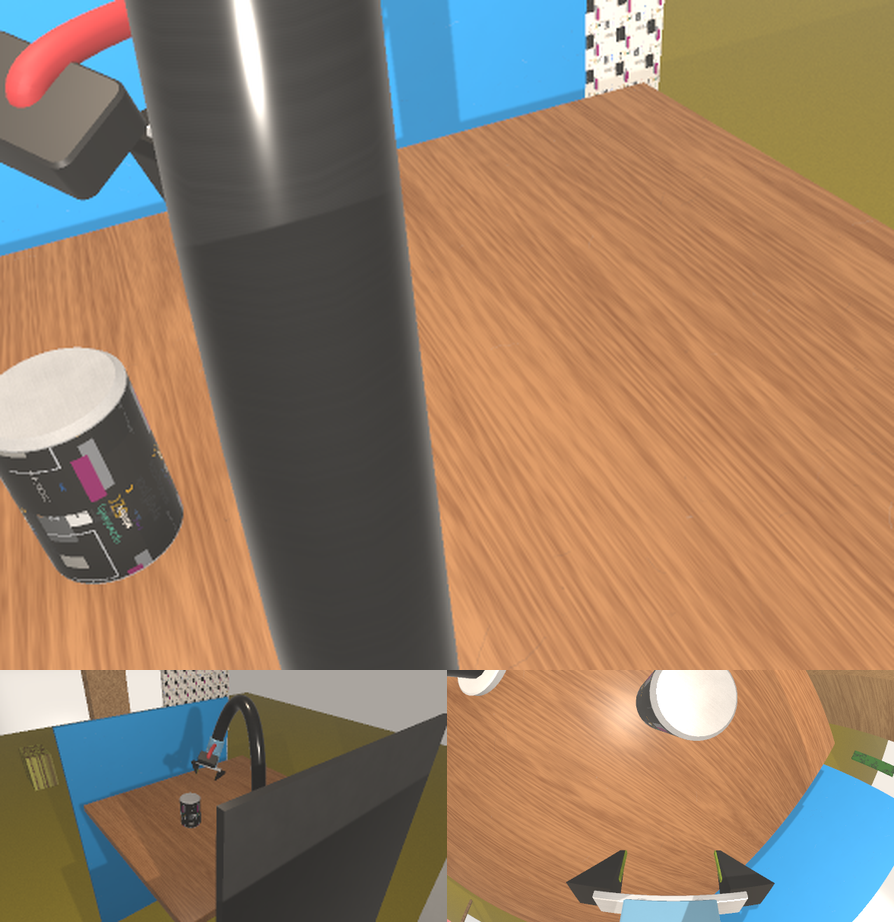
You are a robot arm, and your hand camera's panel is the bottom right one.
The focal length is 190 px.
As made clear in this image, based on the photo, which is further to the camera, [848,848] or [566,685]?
[848,848]

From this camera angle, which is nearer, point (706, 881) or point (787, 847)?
point (706, 881)

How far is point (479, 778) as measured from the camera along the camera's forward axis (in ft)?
0.584

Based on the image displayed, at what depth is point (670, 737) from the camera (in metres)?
0.243

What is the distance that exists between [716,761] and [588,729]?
18.7 cm

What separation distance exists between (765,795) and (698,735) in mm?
258

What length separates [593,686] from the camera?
0.189m

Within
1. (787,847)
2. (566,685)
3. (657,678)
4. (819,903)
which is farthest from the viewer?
(787,847)

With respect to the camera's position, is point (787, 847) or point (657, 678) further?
point (787, 847)

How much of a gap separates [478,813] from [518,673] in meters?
0.228

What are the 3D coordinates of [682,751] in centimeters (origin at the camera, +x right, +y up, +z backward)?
(1.6, 6.1, -25.6)

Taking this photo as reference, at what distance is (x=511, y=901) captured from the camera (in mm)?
277

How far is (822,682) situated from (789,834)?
1279 mm

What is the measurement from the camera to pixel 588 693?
0.628 feet

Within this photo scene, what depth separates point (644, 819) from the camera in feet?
0.929

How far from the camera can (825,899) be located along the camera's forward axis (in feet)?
0.995

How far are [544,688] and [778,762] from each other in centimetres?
39.3

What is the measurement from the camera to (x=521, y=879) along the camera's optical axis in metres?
0.264

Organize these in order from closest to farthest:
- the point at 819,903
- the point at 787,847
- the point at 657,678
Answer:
the point at 657,678, the point at 819,903, the point at 787,847

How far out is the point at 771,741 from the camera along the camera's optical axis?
289 mm

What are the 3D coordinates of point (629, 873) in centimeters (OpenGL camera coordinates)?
(-7.4, -14.0, -32.0)

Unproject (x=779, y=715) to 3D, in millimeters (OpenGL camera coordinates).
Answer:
(192, 142, -273)

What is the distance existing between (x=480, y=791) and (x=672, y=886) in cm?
40.0
